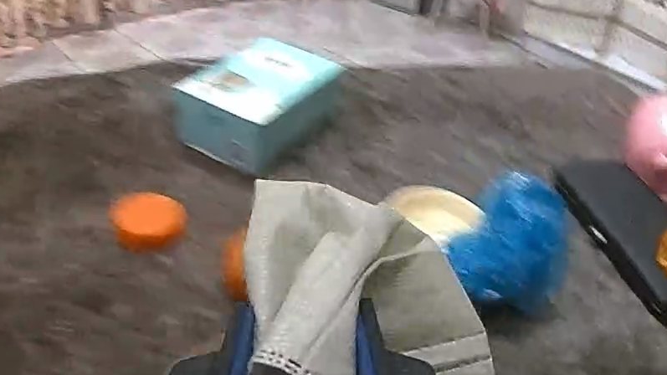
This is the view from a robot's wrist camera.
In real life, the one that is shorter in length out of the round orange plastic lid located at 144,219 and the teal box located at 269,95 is the round orange plastic lid.
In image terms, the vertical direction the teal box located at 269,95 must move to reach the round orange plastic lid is down.
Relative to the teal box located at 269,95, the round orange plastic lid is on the left in the image.
